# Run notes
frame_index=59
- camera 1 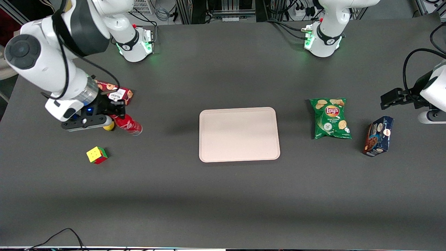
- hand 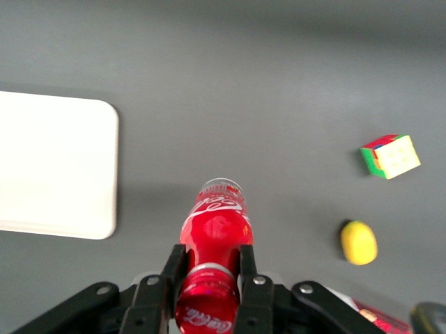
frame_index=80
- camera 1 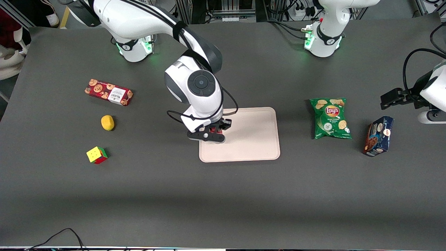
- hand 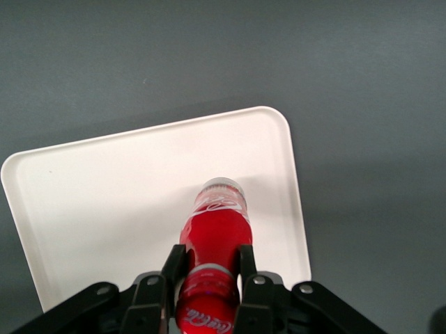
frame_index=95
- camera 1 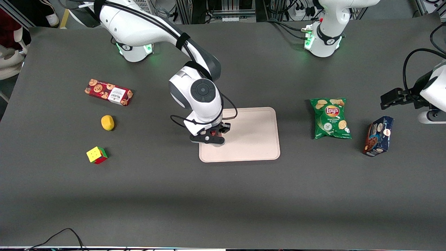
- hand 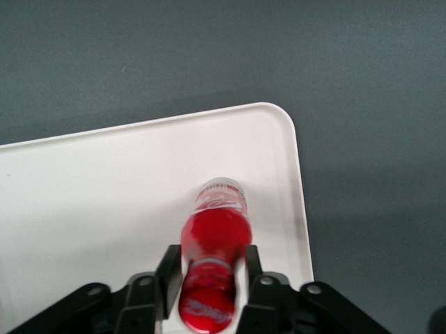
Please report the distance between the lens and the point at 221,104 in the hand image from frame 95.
28.7 centimetres
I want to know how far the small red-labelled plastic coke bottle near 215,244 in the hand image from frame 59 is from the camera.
14.4 centimetres
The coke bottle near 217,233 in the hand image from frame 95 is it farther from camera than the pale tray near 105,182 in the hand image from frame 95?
Nope
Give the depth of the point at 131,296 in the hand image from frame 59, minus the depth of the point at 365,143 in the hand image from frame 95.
-19.1 centimetres
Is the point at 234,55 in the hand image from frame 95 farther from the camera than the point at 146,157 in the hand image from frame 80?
Nope
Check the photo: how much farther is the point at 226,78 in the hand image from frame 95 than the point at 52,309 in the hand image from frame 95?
19.2 centimetres
